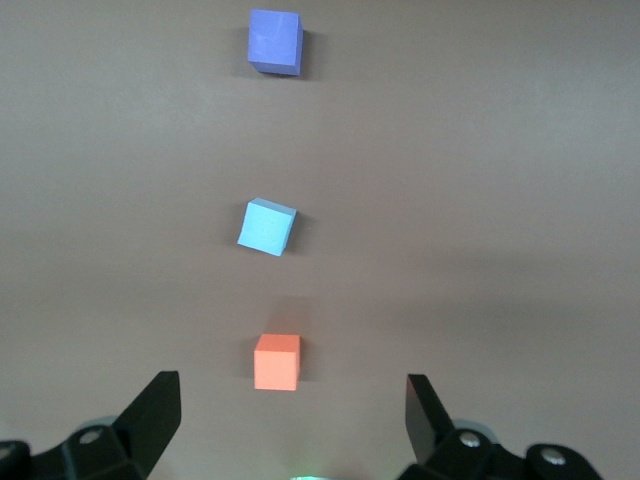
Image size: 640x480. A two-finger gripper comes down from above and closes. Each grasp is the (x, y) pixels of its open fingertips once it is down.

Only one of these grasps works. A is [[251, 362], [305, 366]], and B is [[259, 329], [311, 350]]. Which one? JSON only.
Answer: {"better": "A", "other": "slips"}

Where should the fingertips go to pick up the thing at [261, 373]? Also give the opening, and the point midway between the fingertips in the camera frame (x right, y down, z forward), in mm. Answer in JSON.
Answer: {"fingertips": [[251, 359], [304, 362]], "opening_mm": 82, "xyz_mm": [-69, 186, 602]}

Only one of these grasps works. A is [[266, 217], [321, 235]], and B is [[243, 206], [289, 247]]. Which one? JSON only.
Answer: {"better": "B", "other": "finger_hits_object"}

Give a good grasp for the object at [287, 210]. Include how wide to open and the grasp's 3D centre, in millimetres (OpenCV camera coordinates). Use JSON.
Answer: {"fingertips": [[240, 217], [296, 233]], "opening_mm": 83, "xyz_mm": [-77, -23, 556]}

